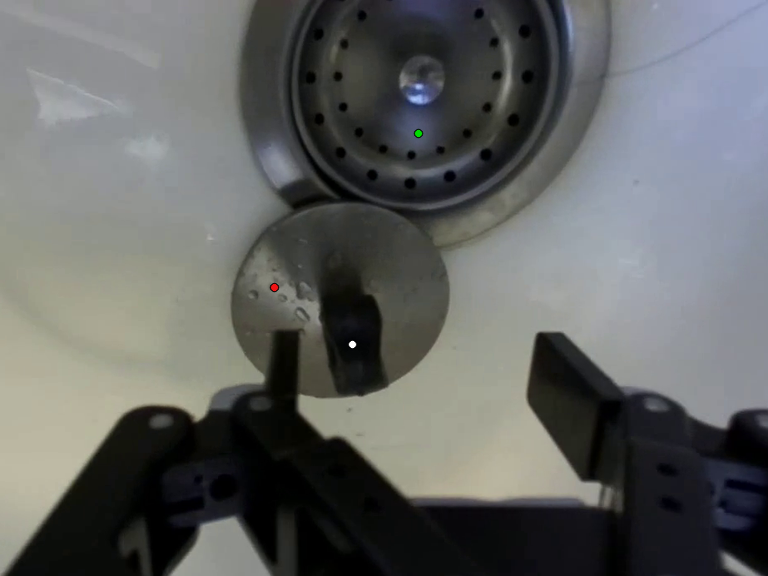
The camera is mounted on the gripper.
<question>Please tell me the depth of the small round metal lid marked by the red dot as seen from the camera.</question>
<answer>About 202mm from the camera.</answer>
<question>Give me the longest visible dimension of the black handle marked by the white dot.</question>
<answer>32mm end to end.</answer>
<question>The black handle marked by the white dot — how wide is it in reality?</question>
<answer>Looks like 17mm.</answer>
